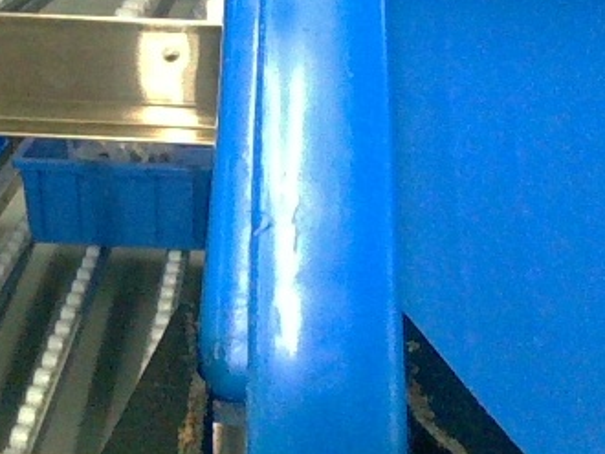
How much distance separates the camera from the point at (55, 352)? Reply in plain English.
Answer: The point at (55, 352) appears at a camera distance of 106.1 centimetres.
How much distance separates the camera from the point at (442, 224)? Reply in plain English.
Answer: The point at (442, 224) appears at a camera distance of 24.9 centimetres.
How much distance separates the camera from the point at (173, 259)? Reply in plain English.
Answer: The point at (173, 259) appears at a camera distance of 127.7 centimetres.
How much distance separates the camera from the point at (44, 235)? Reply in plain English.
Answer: The point at (44, 235) appears at a camera distance of 125.7 centimetres.
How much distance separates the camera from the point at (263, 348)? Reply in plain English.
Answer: The point at (263, 348) appears at a camera distance of 7.3 centimetres.
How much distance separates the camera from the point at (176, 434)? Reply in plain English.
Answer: The point at (176, 434) appears at a camera distance of 7.6 centimetres.
